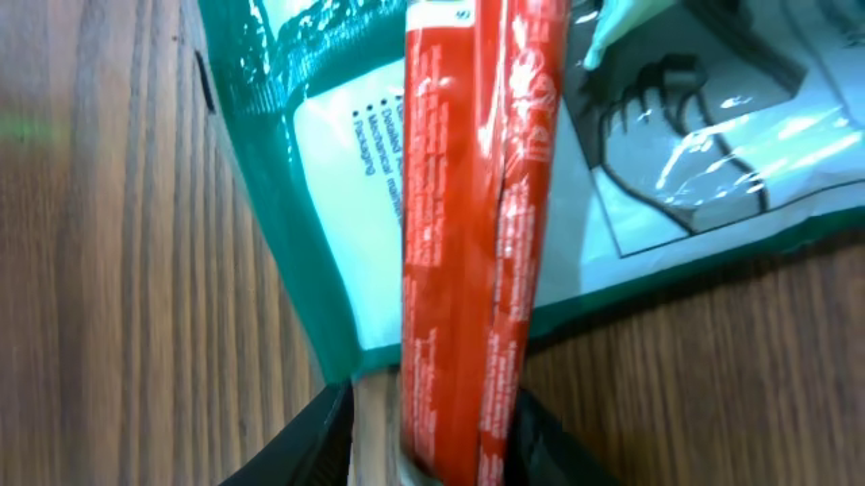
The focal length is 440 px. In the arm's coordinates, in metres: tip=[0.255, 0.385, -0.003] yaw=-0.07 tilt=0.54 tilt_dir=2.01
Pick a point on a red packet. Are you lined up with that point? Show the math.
Red packet: at (472, 203)
Spot straight below the gripper: (427, 402)
Gap right in the picture: about 0.013 m
Gap up in the picture: about 0.041 m
Picture right, in the arm's axes = (cos(yaw), sin(yaw)) = (cos(-0.07), sin(-0.07)) = (0.998, -0.070)
Picture up, in the arm's axes = (-sin(yaw), cos(yaw)) = (0.070, 0.998)
Move = gap right * picture right + gap up * picture up = 0.013 * (0.998, -0.070) + 0.041 * (0.070, 0.998) = (0.016, 0.040) m
New position = tip + move = (0.255, 0.385) + (0.016, 0.040) = (0.271, 0.425) m
Length of the move = sqrt(0.016^2 + 0.040^2) = 0.043 m
Lined up (within 0.02 m)? 0.043 >= 0.02, so no
